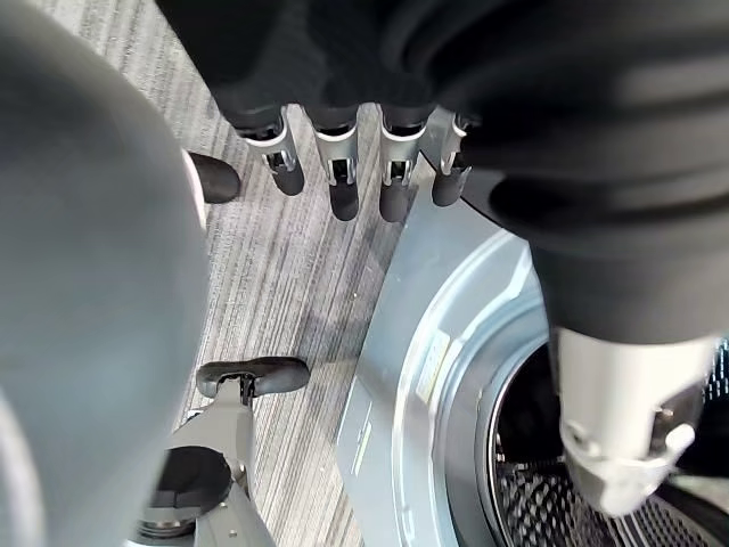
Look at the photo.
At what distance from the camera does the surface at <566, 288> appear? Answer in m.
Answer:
About 0.070 m
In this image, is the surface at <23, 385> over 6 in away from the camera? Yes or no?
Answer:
No
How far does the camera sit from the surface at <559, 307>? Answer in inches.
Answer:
About 2.9 in
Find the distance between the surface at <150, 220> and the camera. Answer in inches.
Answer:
About 5.4 in
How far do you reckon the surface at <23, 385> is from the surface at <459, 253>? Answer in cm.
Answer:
About 41.9 cm
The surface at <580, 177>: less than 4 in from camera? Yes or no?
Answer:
Yes
